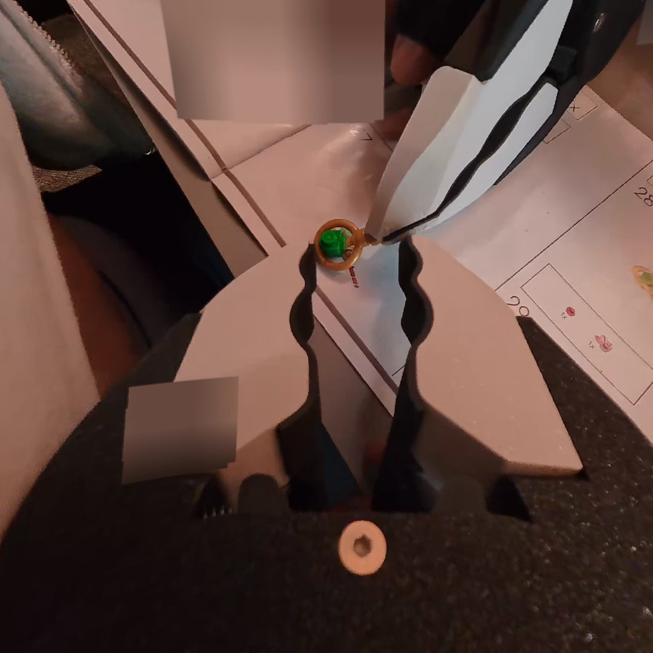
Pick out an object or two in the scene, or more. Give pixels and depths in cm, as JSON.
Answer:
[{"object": "open instruction booklet", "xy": [557, 262], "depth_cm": 14.6}, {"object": "green stud", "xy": [336, 246], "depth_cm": 13.8}]

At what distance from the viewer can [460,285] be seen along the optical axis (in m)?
0.099

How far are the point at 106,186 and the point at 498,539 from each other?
0.268m

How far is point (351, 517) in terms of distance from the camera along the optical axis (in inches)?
2.21

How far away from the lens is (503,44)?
9.0 centimetres

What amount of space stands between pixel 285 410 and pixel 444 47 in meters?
0.117

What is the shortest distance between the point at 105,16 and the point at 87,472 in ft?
0.657

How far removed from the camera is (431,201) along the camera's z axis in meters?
0.119

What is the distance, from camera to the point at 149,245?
205 mm

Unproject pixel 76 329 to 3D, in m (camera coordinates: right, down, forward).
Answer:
(-0.069, -0.001, 0.120)

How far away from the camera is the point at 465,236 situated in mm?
148

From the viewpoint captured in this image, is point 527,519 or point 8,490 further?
point 8,490

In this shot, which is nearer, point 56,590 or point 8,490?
point 56,590

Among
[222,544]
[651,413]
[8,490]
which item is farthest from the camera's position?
[651,413]

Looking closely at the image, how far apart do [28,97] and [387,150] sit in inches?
6.08

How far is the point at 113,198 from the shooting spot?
9.19 inches

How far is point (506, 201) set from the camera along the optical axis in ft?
0.501

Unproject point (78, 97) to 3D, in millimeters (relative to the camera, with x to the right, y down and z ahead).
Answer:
(-119, -113, 192)
